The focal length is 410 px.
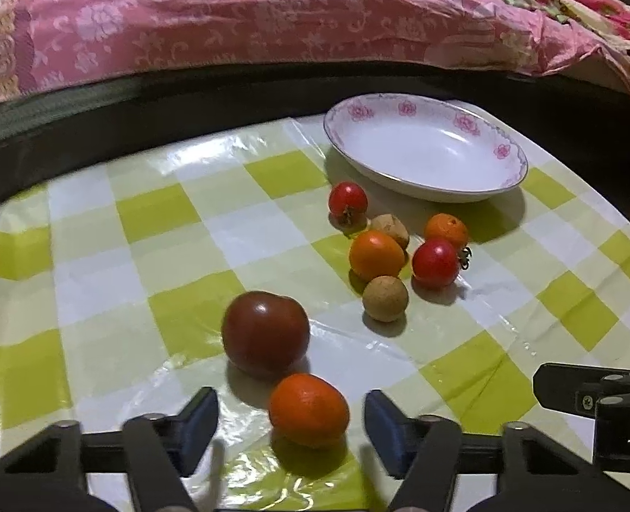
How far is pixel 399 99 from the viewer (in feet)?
1.320

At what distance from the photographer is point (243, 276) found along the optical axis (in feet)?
0.802

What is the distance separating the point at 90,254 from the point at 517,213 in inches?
13.36

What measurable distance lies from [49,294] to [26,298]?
0.017 m

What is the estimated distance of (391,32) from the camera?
40.4 centimetres

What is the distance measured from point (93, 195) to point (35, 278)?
3.91 inches

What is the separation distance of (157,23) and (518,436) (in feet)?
1.263

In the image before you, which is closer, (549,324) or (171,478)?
(171,478)

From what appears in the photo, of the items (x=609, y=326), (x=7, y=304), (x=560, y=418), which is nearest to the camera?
(x=560, y=418)

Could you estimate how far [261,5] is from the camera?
33.5cm

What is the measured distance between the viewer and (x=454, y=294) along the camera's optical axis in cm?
24.6

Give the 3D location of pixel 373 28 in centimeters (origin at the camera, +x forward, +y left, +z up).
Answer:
(39.4, -6.7, 25.3)

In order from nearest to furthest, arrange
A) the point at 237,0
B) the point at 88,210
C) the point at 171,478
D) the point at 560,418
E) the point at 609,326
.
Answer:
the point at 171,478, the point at 560,418, the point at 609,326, the point at 88,210, the point at 237,0

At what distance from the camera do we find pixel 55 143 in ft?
1.006

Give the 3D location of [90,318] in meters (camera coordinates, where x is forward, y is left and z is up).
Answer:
(0.207, 0.130, -0.034)

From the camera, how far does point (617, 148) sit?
0.798m

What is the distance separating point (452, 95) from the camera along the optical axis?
479 millimetres

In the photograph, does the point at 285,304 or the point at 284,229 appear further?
the point at 284,229

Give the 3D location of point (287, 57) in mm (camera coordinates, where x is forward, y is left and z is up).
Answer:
(376, 25, 204)

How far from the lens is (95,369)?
0.598 feet

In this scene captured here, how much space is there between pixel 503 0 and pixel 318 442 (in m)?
0.696

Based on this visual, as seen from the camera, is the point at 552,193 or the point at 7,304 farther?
the point at 552,193

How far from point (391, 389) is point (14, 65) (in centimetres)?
39.8
